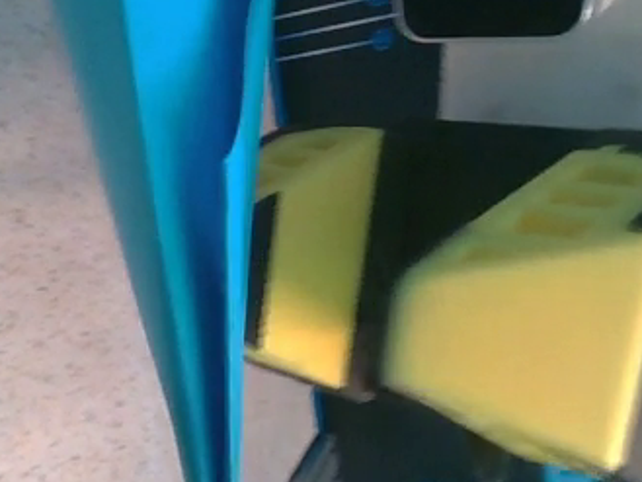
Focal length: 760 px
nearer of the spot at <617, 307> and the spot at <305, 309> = The spot at <617, 307>.
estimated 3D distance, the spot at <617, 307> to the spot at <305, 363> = 7 cm.
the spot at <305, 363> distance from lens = 16 cm.
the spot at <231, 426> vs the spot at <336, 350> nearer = The spot at <231, 426>.
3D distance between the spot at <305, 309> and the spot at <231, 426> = 9 cm.
